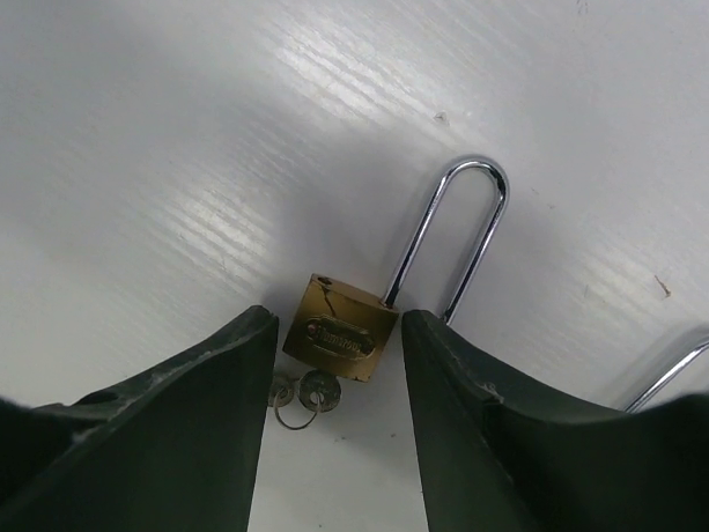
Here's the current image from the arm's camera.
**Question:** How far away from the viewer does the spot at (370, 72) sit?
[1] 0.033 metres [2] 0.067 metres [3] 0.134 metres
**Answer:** 3

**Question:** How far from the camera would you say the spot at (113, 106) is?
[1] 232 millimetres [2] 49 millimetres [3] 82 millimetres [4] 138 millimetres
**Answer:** 4

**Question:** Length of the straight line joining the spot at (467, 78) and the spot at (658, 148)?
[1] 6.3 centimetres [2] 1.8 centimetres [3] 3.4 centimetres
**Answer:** 1

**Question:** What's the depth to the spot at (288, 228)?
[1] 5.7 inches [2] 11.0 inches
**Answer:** 1

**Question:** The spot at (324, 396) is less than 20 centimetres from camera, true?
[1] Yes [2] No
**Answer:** 1

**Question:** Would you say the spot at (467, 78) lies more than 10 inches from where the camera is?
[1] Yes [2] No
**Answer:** 2

